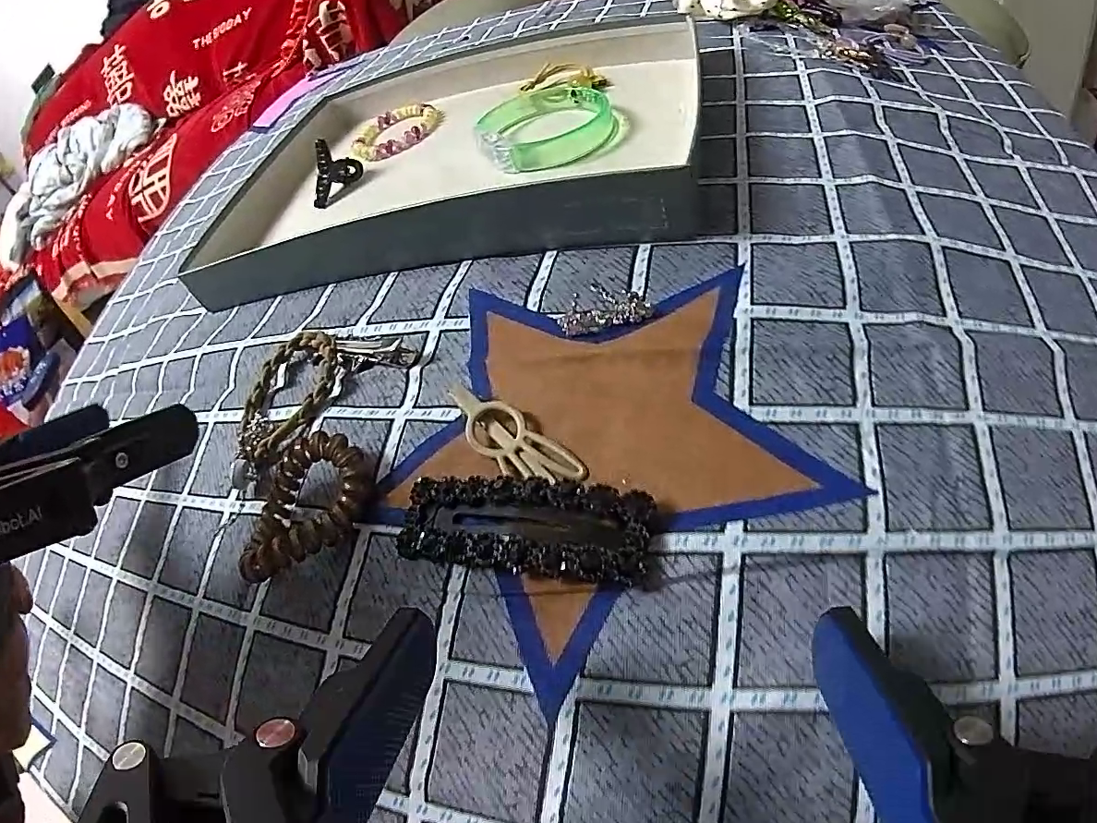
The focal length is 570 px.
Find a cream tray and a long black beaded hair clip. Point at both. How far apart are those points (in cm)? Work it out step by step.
Cream tray: pixel (429, 205), depth ≈ 20.2 cm
Long black beaded hair clip: pixel (526, 526), depth ≈ 15.9 cm
Difference across the image ≈ 13.2 cm
Depth difference = 20.2 - 15.9 = 4.3 cm
Straight-line distance = sqrt(difference across the image^2 + depth difference^2) = sqrt(13.2^2 + 4.3^2) = 13.9 cm
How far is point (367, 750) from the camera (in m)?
0.077
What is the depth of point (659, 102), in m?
0.273
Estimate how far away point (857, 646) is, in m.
0.097
